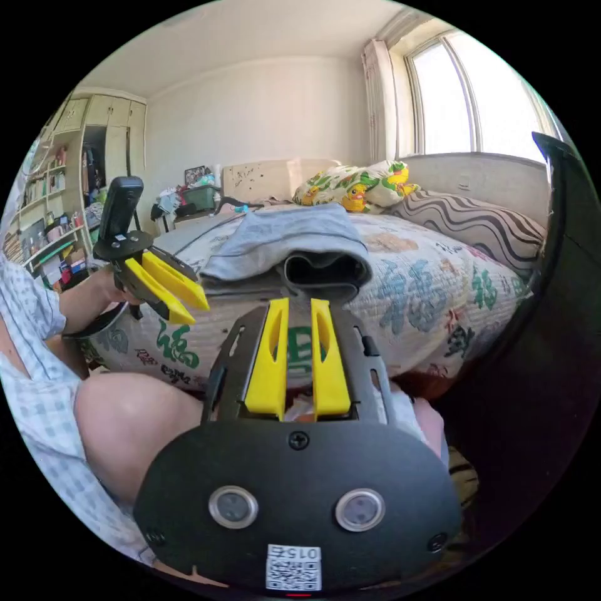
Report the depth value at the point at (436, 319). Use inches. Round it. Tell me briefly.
I'd say 11 inches.

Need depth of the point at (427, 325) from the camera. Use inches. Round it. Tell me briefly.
11 inches, roughly.

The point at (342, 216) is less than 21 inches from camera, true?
Yes.

